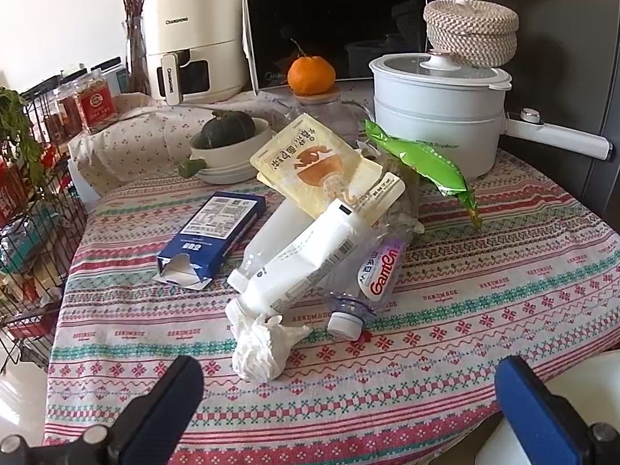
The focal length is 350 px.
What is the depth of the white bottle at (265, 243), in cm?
37.4
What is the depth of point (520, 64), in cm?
67.4
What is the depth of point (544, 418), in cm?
7.6
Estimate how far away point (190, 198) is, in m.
0.545
